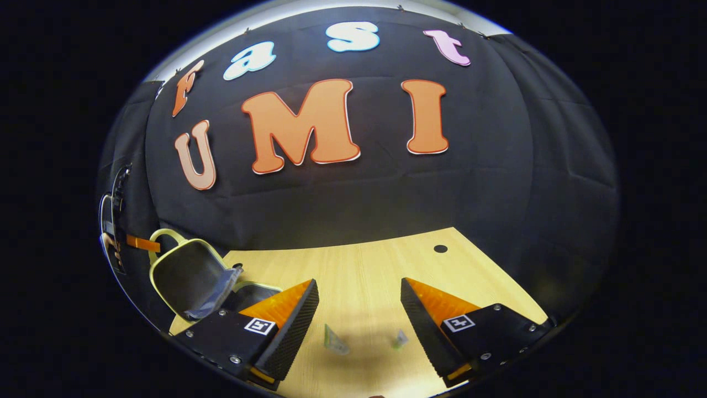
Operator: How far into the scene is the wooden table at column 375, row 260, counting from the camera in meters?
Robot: 0.610 metres.
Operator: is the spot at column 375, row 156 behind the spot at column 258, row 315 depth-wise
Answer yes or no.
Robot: Yes.
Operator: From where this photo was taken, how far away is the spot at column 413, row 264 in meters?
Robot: 0.551 metres.
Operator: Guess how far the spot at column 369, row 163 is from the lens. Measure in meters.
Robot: 0.563 metres.
